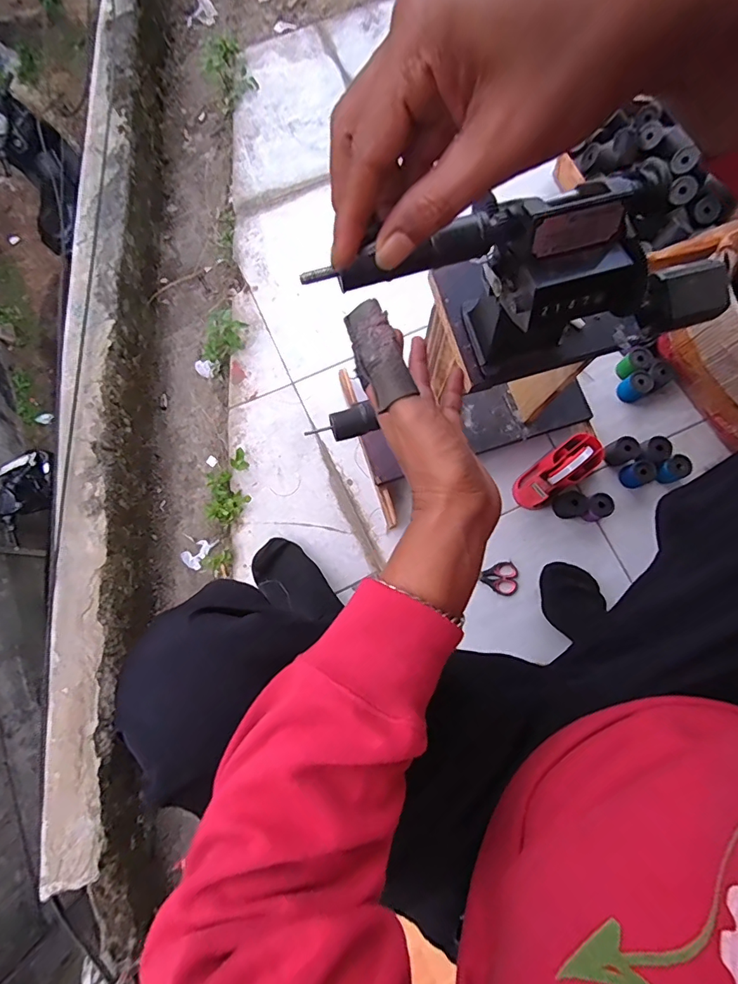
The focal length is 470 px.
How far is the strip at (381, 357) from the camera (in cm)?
31.2
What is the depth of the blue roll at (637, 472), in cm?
84.7
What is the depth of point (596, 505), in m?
0.819
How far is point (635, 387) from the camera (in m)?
0.866
